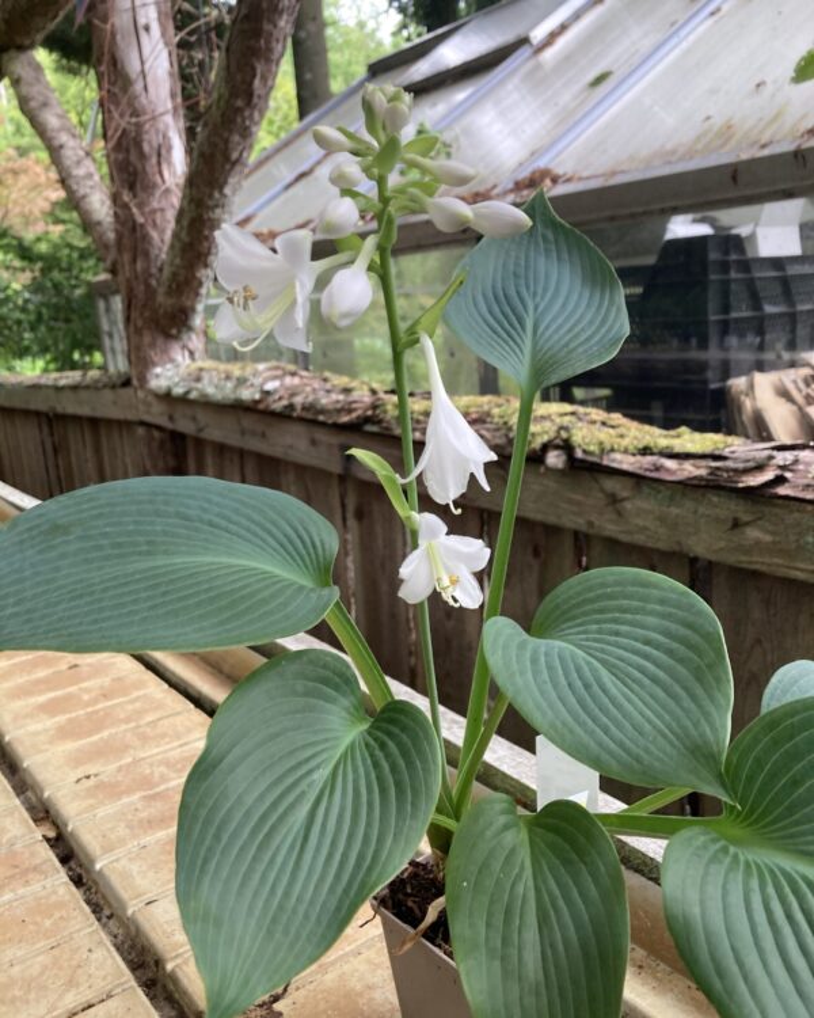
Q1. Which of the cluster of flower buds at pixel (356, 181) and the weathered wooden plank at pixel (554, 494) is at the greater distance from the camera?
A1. the weathered wooden plank

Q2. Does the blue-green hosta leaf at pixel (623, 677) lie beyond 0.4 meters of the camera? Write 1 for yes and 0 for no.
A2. 1

